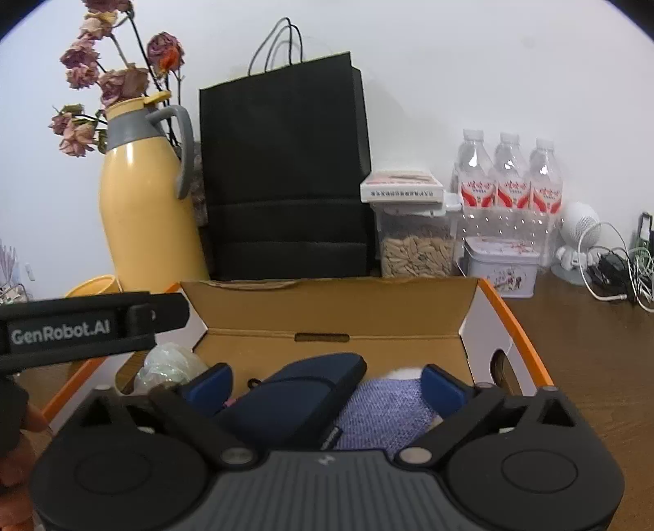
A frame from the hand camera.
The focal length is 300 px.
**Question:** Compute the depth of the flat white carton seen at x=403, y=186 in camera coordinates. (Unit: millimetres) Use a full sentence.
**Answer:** From where the picture was taken, the flat white carton seen at x=403, y=186 is about 326 millimetres away.

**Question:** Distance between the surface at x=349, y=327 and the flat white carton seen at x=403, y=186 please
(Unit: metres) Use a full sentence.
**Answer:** Going straight from the surface at x=349, y=327 to the flat white carton seen at x=403, y=186 covers 0.171 metres.

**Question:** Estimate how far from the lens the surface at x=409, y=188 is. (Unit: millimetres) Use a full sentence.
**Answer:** The distance between the lens and the surface at x=409, y=188 is 325 millimetres.

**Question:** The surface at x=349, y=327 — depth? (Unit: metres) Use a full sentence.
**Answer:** Measured from the camera, the surface at x=349, y=327 is 0.315 metres away.

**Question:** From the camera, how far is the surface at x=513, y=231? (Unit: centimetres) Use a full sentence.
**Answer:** Looking through the camera, the surface at x=513, y=231 is about 40.4 centimetres away.

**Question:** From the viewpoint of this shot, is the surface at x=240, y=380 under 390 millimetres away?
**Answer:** Yep

